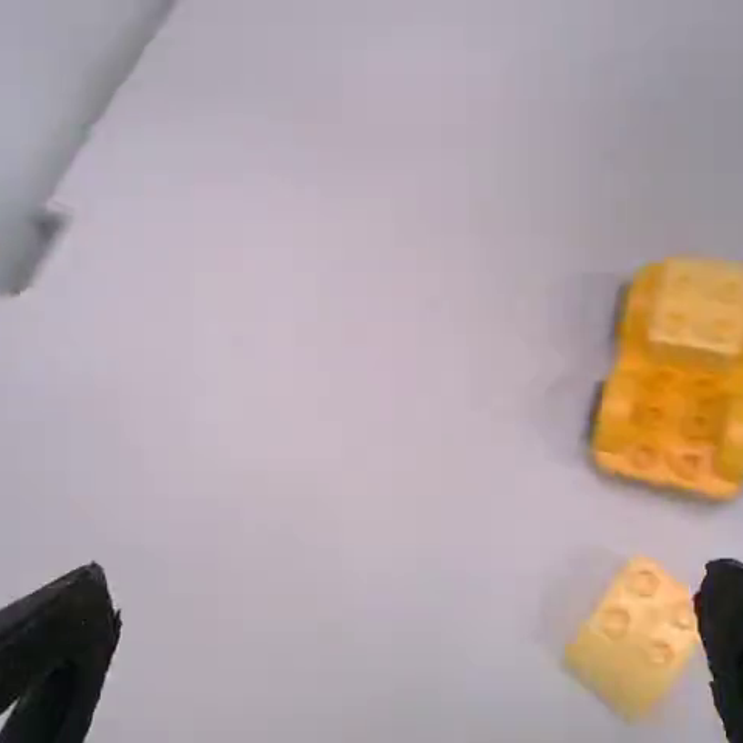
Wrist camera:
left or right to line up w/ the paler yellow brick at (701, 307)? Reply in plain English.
Pretty sure it's right.
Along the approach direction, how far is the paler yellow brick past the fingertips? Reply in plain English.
The paler yellow brick: 147 mm.
